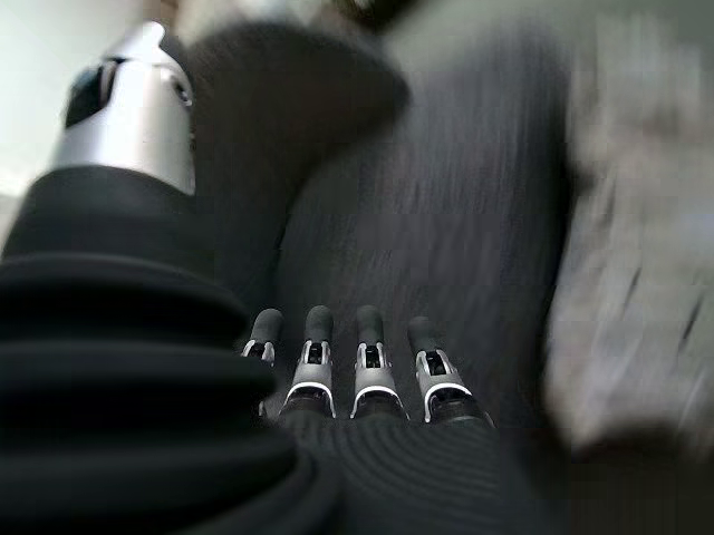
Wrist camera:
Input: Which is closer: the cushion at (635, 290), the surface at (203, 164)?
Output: The cushion at (635, 290)
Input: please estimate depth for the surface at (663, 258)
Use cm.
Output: 26.4 centimetres
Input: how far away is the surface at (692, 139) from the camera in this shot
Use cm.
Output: 27.7 centimetres
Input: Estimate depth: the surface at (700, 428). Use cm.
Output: 24.7 centimetres
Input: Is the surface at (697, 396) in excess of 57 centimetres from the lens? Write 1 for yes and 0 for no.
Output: 0
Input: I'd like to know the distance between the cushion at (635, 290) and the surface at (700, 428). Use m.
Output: 0.117 metres
